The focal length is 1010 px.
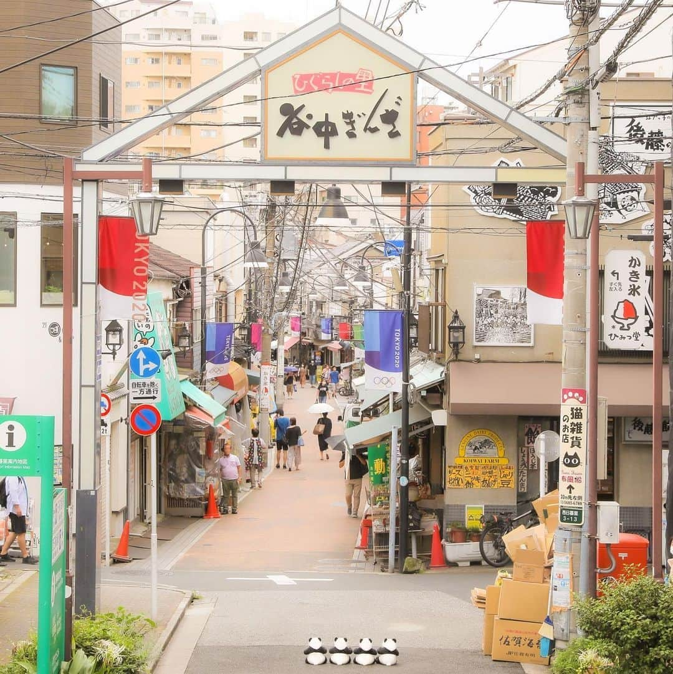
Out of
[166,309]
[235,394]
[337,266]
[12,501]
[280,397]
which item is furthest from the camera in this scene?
[337,266]

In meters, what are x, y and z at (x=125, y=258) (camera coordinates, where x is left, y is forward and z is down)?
(2.64, 12.71, -0.99)

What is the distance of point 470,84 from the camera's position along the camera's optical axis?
12.8 meters

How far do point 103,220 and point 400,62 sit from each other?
13.9ft

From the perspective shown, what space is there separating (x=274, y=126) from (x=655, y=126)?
888 cm

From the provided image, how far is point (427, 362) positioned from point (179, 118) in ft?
43.4

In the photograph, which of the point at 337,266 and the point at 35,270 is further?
the point at 337,266

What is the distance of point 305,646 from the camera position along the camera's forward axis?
1189 centimetres

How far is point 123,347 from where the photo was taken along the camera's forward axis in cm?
2198

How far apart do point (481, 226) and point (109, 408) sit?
7.99m

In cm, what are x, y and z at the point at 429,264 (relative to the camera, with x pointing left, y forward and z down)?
(-269, 2925, -209)

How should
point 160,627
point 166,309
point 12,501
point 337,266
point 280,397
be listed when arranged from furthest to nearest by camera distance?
point 337,266, point 280,397, point 166,309, point 12,501, point 160,627

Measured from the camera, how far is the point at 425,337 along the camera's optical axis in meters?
24.6

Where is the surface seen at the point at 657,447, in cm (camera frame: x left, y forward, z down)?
(-359, 1136, 124)

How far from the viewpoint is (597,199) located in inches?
426

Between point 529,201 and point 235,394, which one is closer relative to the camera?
point 529,201

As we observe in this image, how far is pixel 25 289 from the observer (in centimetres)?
2028

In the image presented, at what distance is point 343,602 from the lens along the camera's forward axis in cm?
1502

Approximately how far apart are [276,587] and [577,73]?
9936 millimetres

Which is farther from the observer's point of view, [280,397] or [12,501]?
[280,397]

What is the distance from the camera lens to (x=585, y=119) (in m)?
10.7

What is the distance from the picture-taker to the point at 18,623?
12.2m

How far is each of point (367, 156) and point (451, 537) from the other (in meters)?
9.27
